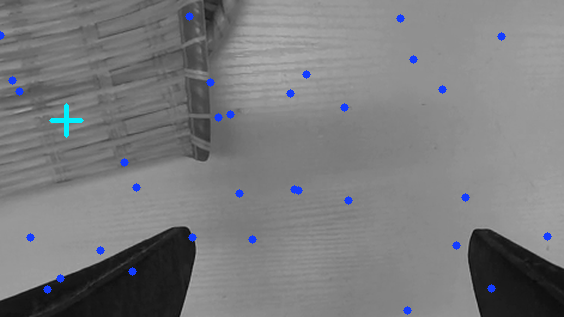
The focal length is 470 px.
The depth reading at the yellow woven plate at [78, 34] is 19.5 cm.
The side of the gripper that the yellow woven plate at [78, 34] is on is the left.
